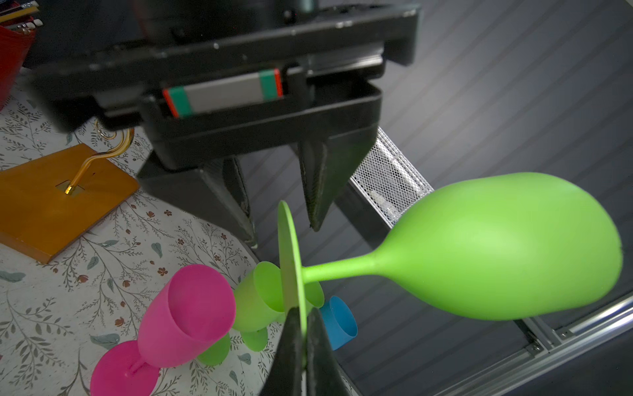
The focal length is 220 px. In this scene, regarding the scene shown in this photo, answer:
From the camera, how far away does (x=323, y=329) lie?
0.079 metres

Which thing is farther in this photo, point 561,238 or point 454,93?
point 454,93

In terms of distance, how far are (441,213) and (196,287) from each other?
0.287 m

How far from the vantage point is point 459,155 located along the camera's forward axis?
515mm

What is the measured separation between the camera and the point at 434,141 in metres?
0.525

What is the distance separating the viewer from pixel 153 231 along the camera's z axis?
448mm

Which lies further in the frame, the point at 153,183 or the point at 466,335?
the point at 466,335

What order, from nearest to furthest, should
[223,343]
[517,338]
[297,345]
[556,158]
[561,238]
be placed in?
1. [297,345]
2. [561,238]
3. [223,343]
4. [556,158]
5. [517,338]

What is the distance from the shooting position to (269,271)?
0.387 m

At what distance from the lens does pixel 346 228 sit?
60.4 centimetres

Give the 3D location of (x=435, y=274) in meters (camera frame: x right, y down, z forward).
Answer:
(0.066, 0.039, 0.112)

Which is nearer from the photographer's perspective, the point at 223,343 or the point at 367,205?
the point at 223,343

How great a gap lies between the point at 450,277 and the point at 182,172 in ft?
0.412

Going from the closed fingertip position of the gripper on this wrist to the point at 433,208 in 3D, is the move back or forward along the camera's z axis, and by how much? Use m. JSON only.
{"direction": "forward", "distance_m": 0.028}

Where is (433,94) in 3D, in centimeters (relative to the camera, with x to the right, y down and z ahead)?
(30.1, -21.4, 51.6)

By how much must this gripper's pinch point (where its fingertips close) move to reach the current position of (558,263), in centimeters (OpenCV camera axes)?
(12.1, -1.9, 1.0)

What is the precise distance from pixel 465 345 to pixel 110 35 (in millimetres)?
1161

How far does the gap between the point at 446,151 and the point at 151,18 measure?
59.9 centimetres

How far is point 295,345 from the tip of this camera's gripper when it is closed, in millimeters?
28

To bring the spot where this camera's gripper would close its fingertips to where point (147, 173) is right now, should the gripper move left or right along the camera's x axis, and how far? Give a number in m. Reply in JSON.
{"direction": "left", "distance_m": 0.048}

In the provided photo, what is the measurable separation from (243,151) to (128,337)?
1.285 ft

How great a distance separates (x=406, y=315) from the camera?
587 millimetres

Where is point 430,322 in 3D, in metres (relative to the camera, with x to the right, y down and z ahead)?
(0.324, 0.314, 0.573)

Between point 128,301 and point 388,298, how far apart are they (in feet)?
1.861

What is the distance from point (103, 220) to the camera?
0.389 m

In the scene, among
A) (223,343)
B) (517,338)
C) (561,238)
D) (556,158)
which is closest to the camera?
(561,238)

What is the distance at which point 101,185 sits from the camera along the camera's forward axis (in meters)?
0.405
